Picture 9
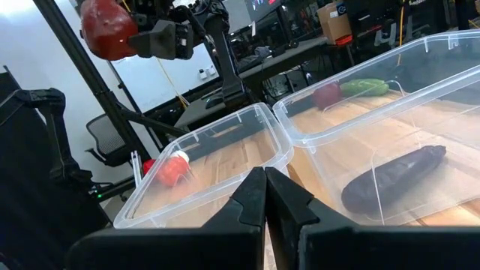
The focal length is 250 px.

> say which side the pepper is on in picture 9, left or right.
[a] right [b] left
[b]
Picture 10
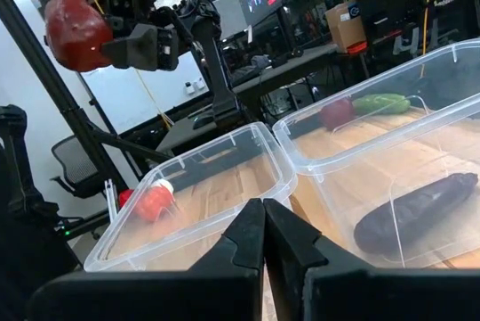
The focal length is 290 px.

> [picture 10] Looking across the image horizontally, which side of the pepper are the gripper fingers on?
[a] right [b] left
[a]
